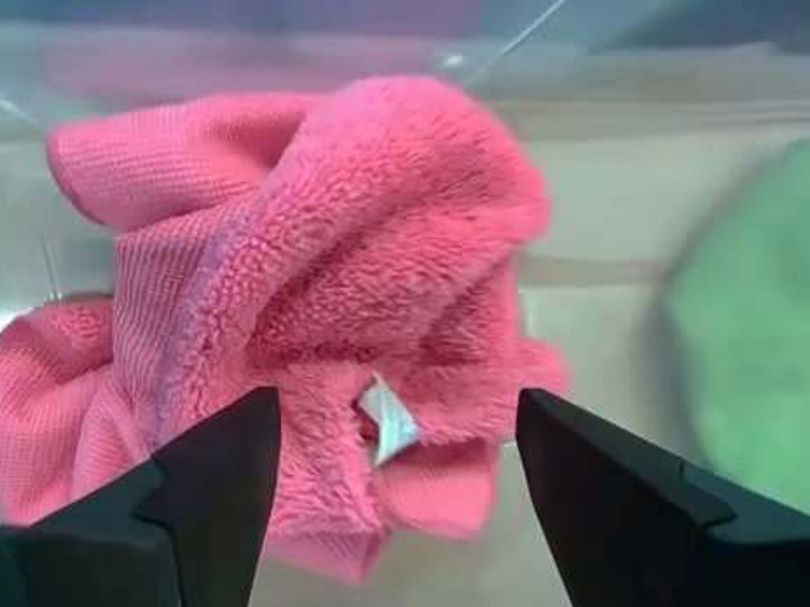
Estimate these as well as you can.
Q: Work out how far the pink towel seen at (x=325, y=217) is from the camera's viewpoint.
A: ~12.3 cm.
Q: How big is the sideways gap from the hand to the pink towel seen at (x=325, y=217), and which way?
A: 1.6 cm to the left.
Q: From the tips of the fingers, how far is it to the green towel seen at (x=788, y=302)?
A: ~21.8 cm.
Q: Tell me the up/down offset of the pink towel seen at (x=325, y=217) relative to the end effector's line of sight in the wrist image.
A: 3.4 cm up.
